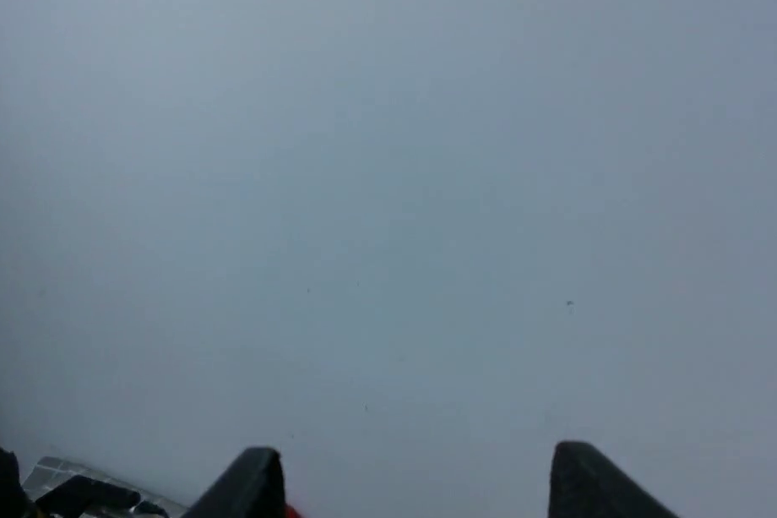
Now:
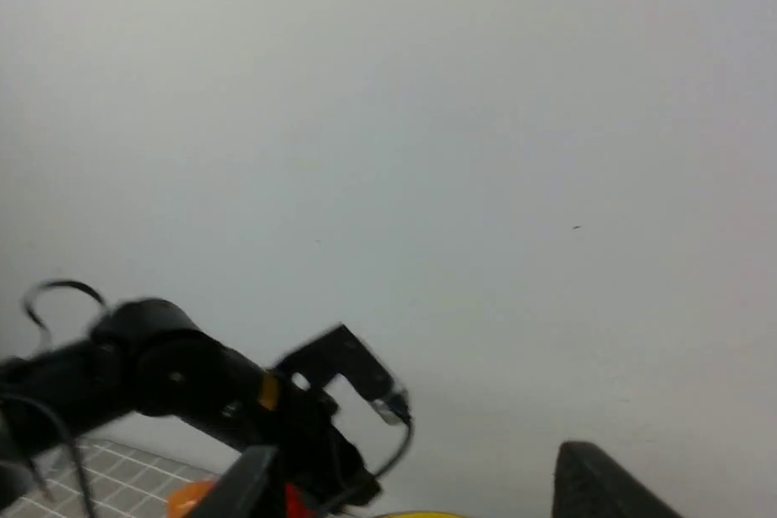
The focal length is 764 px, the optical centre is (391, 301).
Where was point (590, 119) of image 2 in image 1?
[592, 201]
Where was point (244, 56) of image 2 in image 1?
[244, 98]
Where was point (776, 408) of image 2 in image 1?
[758, 507]
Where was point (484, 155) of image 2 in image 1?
[481, 224]
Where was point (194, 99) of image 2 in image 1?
[189, 134]
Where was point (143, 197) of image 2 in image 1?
[129, 225]
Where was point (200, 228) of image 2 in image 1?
[185, 262]
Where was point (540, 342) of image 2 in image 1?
[522, 414]
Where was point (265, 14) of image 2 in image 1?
[269, 60]
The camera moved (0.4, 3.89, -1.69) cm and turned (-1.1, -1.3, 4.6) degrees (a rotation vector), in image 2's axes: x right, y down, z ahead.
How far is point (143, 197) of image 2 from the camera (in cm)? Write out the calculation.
Same point in image 1: (129, 225)
Lens distortion: small
With the camera's turn undone = (129, 225) rotated by (1.1, 1.3, -4.6) degrees = (142, 231)
Parallax in y = 231 − 197 = 34 px
Pixels from centre = 231 − 301 = -70 px
Depth = (focal length × move down − pixels from centre × move ahead) / parallax = (764 × 3.89 − (-70) × (-1.69)) / 34 = (2971.96 − 118.3) / 34 = 2853.66 / 34 = 83.9 cm
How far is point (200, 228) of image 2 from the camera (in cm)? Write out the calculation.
Same point in image 1: (185, 262)
Lens distortion: small
With the camera's turn undone = (185, 262) rotated by (1.1, 1.3, -4.6) degrees = (200, 263)
Parallax in y = 263 − 228 = 35 px
Pixels from centre = 263 − 301 = -38 px
Depth = (focal length × move down − pixels from centre × move ahead) / parallax = (764 × 3.89 − (-38) × (-1.69)) / 35 = (2971.96 − 64.22) / 35 = 2907.74 / 35 = 83.1 cm
